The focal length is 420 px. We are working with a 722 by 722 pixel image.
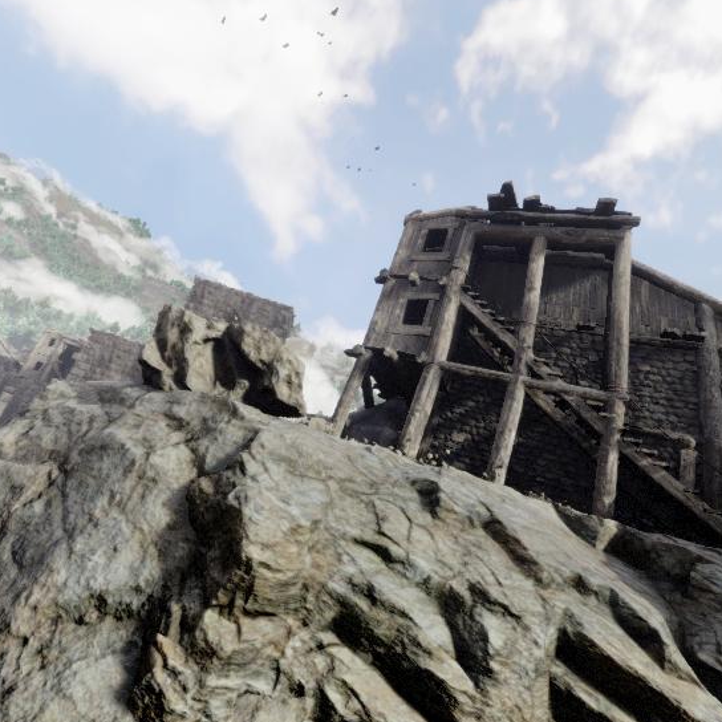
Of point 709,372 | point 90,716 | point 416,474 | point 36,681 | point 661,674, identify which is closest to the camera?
point 90,716

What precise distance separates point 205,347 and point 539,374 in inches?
337

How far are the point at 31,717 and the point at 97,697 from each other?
620 millimetres

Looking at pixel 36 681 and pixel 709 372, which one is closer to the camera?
pixel 36 681

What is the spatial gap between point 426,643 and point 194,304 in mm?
22940

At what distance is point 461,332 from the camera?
49.2 ft

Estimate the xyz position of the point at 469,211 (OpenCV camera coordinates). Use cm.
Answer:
(358, -496, 1399)

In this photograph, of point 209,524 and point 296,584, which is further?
point 209,524

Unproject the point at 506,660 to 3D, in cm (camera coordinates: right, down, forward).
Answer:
(172, 353, 516)

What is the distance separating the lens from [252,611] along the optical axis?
5.08 metres

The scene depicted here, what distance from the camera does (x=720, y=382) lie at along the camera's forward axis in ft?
39.6

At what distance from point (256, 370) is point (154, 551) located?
4227mm

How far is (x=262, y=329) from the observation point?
946 centimetres

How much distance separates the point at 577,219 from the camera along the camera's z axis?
503 inches

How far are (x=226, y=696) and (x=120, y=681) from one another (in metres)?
1.24

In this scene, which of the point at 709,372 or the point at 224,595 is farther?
the point at 709,372

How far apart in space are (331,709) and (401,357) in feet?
31.2

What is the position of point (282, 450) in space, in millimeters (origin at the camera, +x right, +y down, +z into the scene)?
(-1239, 1394, 6677)

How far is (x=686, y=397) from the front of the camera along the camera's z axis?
12207 mm

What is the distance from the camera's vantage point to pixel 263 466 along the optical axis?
6264 millimetres

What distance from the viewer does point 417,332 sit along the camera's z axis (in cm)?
1311

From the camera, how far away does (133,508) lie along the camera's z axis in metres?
6.48

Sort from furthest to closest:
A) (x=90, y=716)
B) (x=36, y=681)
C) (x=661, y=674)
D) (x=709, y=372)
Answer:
1. (x=709, y=372)
2. (x=661, y=674)
3. (x=36, y=681)
4. (x=90, y=716)
